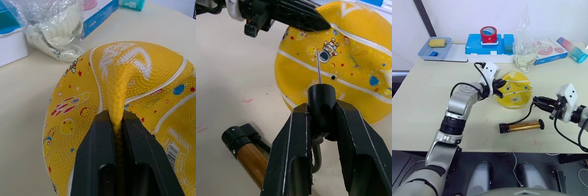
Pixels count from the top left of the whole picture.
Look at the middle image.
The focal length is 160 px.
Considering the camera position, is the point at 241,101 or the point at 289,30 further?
the point at 241,101

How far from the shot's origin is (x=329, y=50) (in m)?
0.207

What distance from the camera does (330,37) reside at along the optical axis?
201 mm

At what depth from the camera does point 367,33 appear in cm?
16.7

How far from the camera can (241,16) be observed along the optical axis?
195 millimetres

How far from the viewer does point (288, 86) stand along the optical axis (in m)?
0.217

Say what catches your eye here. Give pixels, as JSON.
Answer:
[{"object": "needle", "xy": [319, 67]}]

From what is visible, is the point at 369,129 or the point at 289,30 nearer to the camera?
the point at 369,129

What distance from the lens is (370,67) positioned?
179 millimetres

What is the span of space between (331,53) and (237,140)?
17.5cm

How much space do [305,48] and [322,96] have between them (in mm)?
140

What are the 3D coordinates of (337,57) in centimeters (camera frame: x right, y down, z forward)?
(5.7, -5.2, 20.5)

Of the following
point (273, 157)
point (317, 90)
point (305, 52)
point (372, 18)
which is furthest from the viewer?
point (305, 52)

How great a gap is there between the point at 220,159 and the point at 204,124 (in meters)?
0.077

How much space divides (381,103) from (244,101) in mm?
238

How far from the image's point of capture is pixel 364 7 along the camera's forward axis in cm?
17.4

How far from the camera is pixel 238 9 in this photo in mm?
188

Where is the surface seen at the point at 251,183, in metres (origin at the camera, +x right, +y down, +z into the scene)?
(-0.057, 0.115, 0.220)
